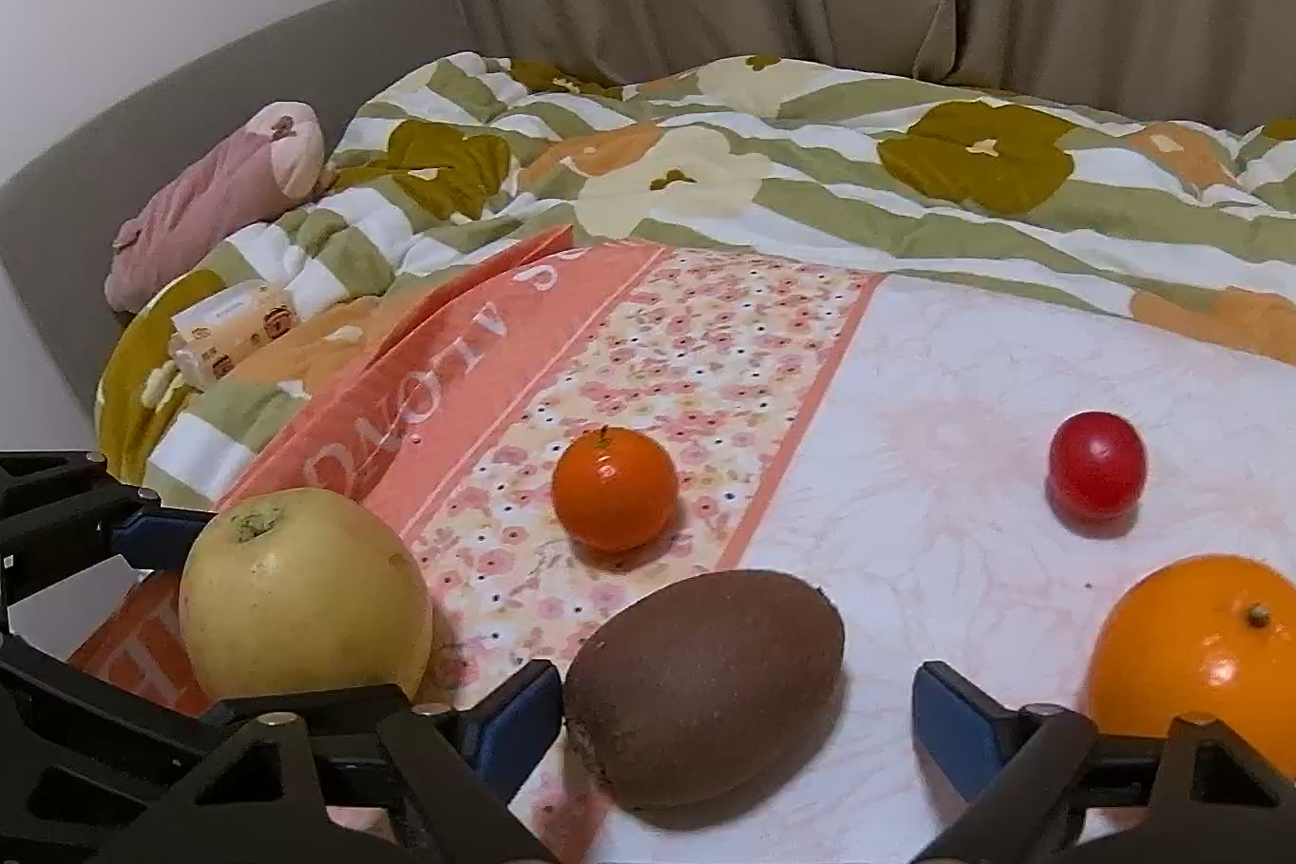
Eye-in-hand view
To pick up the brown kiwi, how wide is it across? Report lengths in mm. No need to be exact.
65
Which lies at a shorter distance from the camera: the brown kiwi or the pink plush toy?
brown kiwi
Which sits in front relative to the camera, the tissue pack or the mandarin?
mandarin
